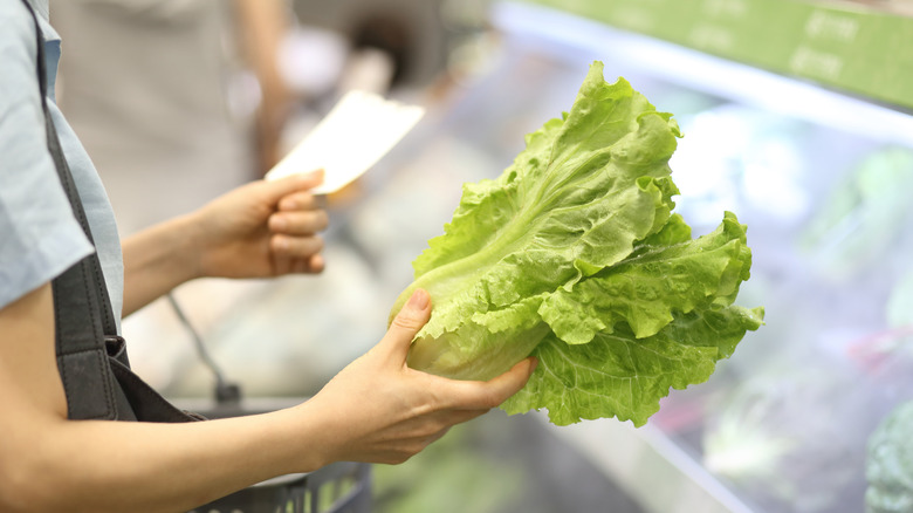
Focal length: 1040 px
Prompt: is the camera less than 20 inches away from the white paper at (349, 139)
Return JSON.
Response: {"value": false}

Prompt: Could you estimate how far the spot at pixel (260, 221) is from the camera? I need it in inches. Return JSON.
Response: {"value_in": 37.9}

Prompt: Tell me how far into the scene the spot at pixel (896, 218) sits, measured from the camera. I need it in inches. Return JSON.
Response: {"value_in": 36.9}

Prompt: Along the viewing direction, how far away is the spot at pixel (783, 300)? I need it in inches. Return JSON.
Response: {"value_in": 39.6}

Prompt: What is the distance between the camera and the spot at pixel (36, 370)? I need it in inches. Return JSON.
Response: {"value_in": 23.5}

